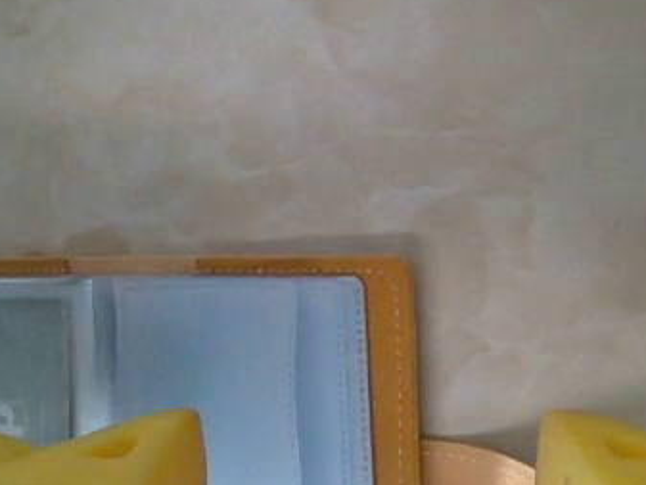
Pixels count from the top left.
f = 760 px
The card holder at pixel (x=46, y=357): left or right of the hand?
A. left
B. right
A
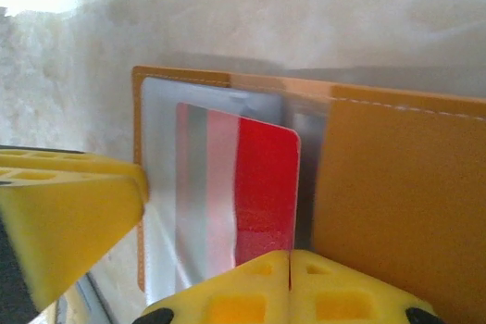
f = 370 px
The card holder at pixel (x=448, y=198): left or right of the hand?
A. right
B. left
A
